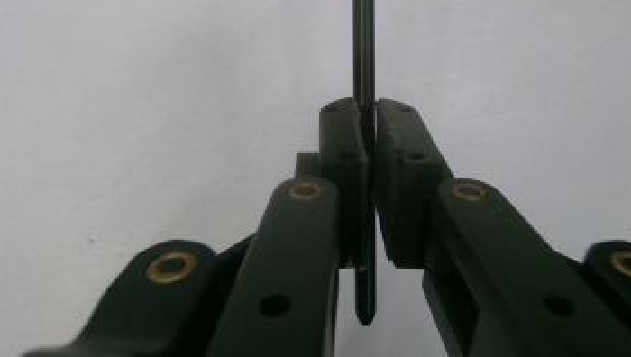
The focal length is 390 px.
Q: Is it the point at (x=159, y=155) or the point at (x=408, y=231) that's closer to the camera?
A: The point at (x=408, y=231).
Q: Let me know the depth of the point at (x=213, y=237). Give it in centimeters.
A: 16.1 centimetres.
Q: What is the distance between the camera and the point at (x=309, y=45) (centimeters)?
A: 18.0 centimetres.
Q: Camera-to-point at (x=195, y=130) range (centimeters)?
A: 17.3 centimetres.
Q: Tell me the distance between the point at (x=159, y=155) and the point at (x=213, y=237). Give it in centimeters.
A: 4.3 centimetres.
